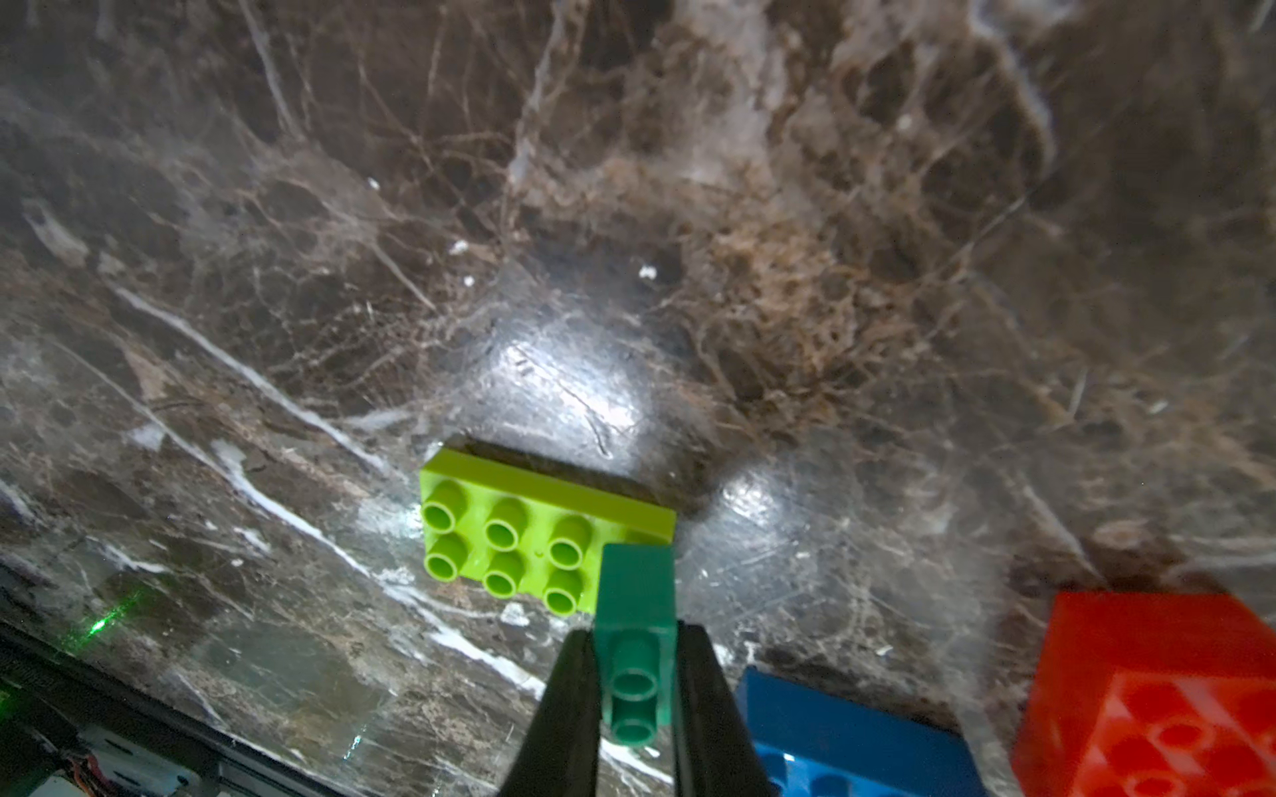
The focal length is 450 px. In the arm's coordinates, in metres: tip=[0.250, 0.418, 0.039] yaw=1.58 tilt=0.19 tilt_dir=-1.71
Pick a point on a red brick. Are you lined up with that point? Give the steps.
Red brick: at (1148, 691)
Where the gripper would land: (638, 652)
Error right in the picture ≈ 0.098 m
Error up in the picture ≈ 0.002 m
Picture right, in the arm's axes = (cos(yaw), sin(yaw)) = (cos(1.58), sin(1.58)) = (-0.009, 1.000)
Picture up, in the arm's axes = (-sin(yaw), cos(yaw)) = (-1.000, -0.009)
Move = error right · picture right + error up · picture up = 0.098 · (-0.009, 1.000) + 0.002 · (-1.000, -0.009) = (-0.003, 0.098) m
Goal = tip + move = (0.250, 0.418) + (-0.003, 0.098) = (0.247, 0.516) m
Length of the move = √((-0.003)² + 0.098²) = 0.098 m
Lined up (within 0.02 m)? 0.098 ≥ 0.02, so no
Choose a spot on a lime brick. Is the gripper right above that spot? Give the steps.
Lime brick: at (525, 525)
Where the gripper would land: (638, 652)
Error right in the picture ≈ -0.032 m
Error up in the picture ≈ 0.013 m
Picture right, in the arm's axes = (cos(yaw), sin(yaw)) = (cos(1.58), sin(1.58)) = (-0.009, 1.000)
Picture up, in the arm's axes = (-sin(yaw), cos(yaw)) = (-1.000, -0.009)
Move = error right · picture right + error up · picture up = -0.032 · (-0.009, 1.000) + 0.013 · (-1.000, -0.009) = (-0.013, -0.032) m
Goal = tip + move = (0.250, 0.418) + (-0.013, -0.032) = (0.237, 0.386) m
Length of the move = √((-0.013)² + (-0.032)²) = 0.035 m
Lined up (within 0.02 m)? 0.035 ≥ 0.02, so no
